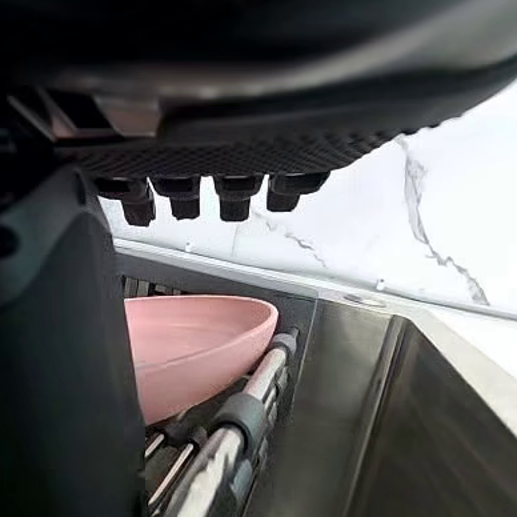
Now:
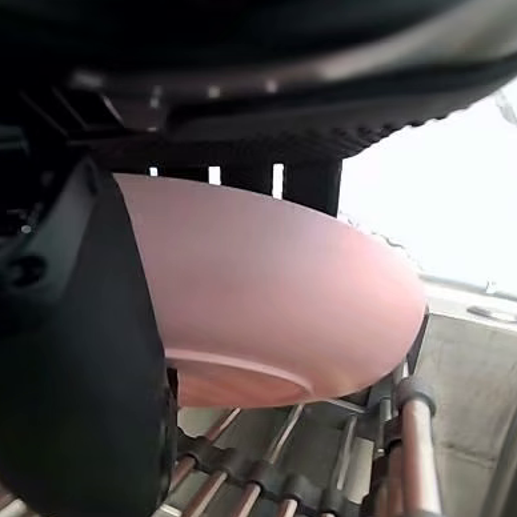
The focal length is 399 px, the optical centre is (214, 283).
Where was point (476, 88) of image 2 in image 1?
on the gripper
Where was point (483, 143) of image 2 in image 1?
[375, 160]
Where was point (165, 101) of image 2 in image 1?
on the gripper
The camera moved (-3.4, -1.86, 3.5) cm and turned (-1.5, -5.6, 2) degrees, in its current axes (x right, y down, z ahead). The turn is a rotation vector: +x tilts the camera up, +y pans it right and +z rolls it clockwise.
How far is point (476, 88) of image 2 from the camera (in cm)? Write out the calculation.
Match in image 1: it moves with the camera, so can't triangulate
Depth by eye ≈ 5.2 cm
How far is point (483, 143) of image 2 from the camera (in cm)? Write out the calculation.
Match in image 1: (375, 160)
Lens distortion: small
Without the rotation = (375, 160) rotated by (1.5, 5.6, -2) degrees = (419, 136)
Shift in x = 419 − 483 = -64 px
Pixels from centre = 419 − 214 = 205 px
Depth = (focal length × move right − pixels from centre × move ahead) / shift = (399 × (-3.4) − 205 × 3.5) / (-64) = (-1356.6 − 717.5) / (-64) = -2074.1 / (-64) = 32.4 cm
